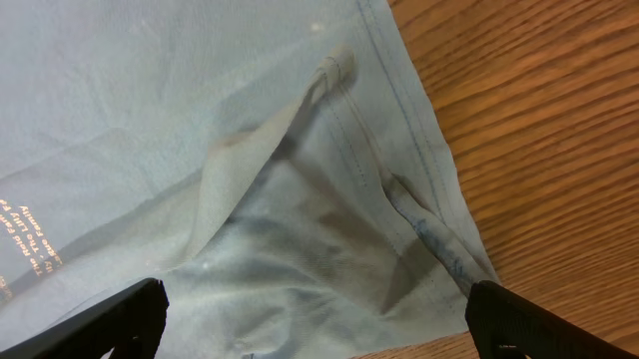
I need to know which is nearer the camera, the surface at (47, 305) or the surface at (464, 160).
surface at (464, 160)
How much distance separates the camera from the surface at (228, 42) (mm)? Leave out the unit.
174
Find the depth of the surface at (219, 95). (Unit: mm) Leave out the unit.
180
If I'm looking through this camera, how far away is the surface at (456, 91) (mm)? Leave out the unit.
167
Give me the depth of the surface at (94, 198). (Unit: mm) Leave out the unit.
199
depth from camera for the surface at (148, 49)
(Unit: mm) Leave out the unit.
178
